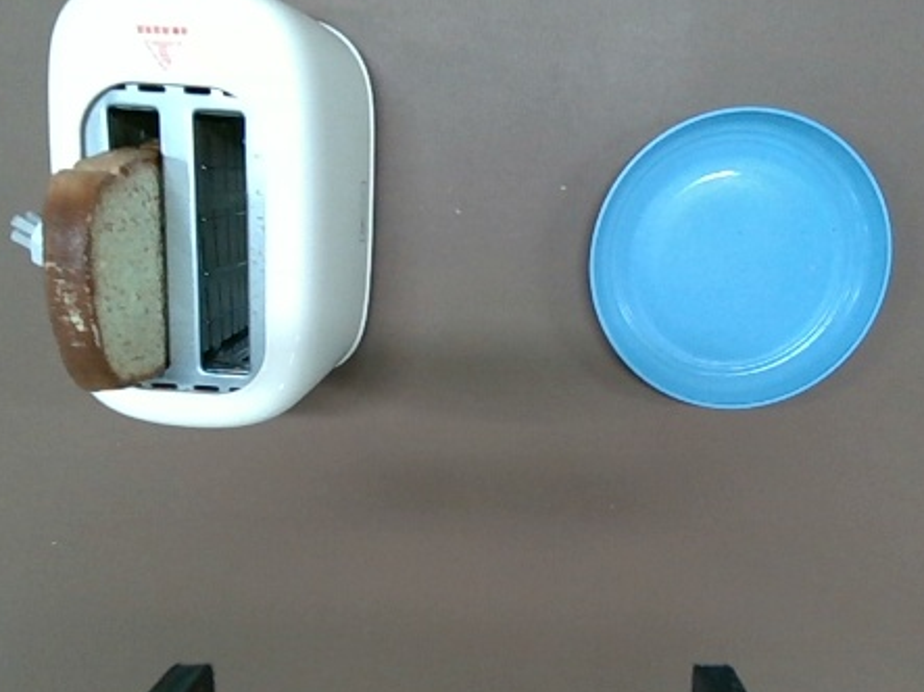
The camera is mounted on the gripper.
Answer with one object name: which is closer to the gripper's fingertips, the toaster at pixel (x=192, y=63) or the round shallow blue plastic plate at pixel (x=739, y=261)? the toaster
For moving the slice at pixel (x=105, y=205) to the toaster at pixel (x=192, y=63), state the direction in the image: up or down. up
Which horizontal direction does the slice at pixel (x=105, y=205) take toward the round shallow blue plastic plate at pixel (x=739, y=261) in this image, right or left? right
Okay, so there's the slice at pixel (x=105, y=205). Is the round shallow blue plastic plate at pixel (x=739, y=261) farther from the camera than that, or closer? farther
